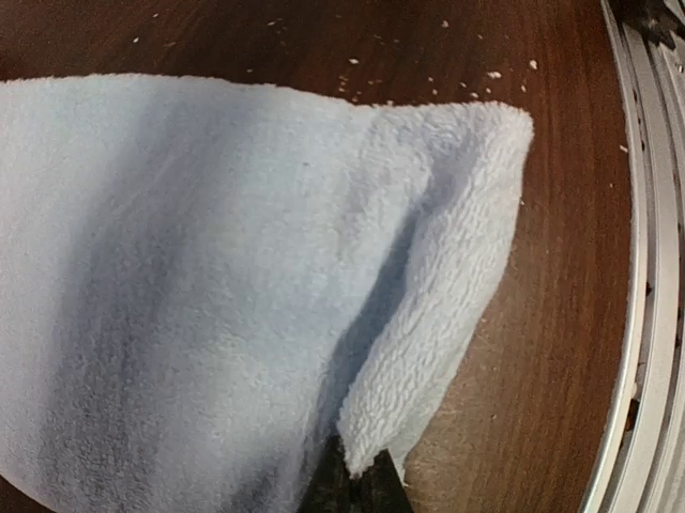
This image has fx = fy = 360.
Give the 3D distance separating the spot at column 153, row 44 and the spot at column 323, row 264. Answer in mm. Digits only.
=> 153
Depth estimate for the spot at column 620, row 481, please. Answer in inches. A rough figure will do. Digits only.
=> 4
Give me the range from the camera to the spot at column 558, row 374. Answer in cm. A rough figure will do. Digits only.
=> 12
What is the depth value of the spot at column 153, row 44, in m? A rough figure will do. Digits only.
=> 0.14
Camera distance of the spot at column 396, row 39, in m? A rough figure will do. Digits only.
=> 0.15
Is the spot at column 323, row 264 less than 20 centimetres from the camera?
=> yep
